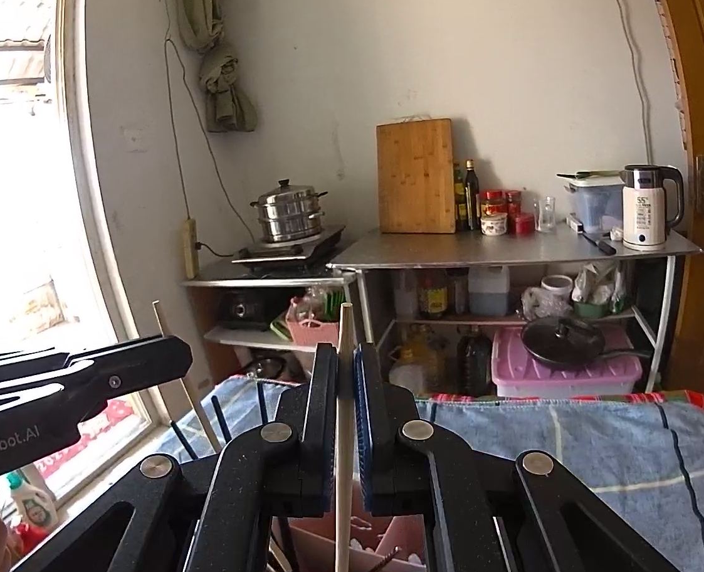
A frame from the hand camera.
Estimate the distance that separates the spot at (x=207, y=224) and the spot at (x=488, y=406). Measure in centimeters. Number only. 138.0
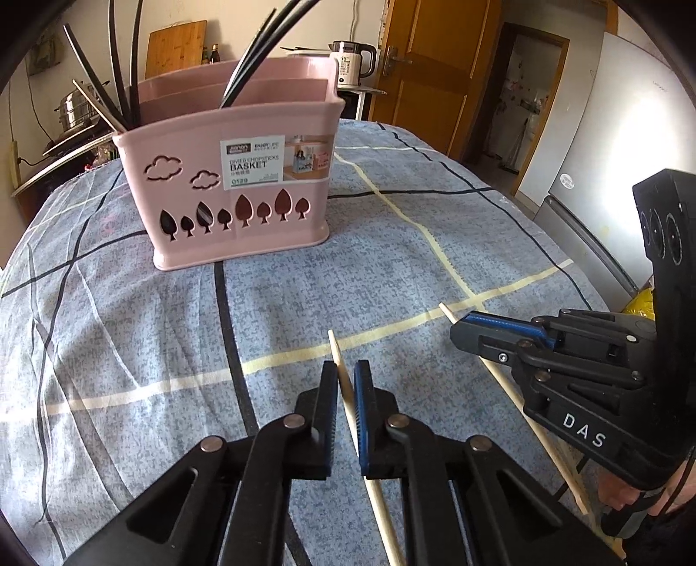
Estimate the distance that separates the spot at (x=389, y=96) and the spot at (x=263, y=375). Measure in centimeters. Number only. 146.2
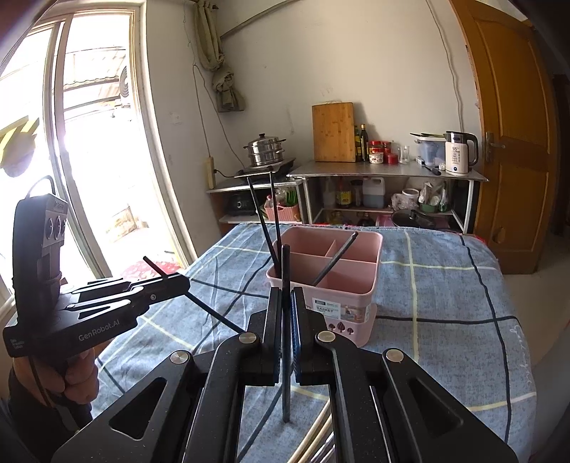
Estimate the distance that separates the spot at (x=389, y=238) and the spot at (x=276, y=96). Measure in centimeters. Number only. 148.9
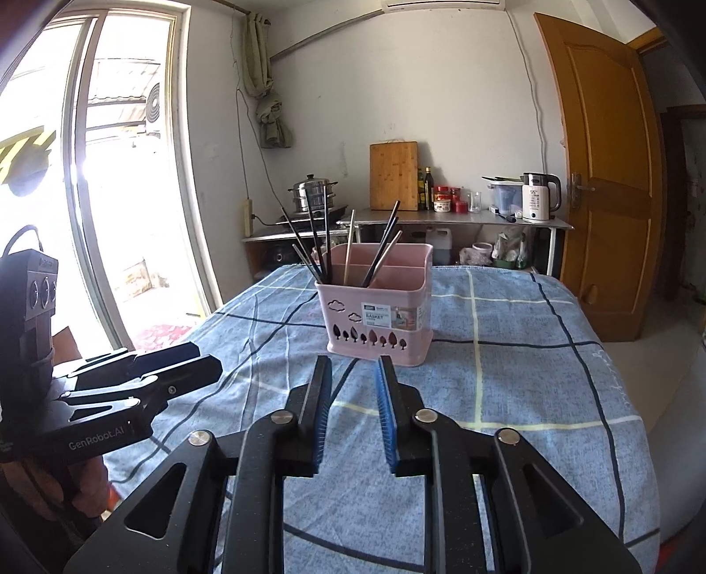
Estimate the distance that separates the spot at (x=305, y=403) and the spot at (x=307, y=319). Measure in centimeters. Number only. 40.6
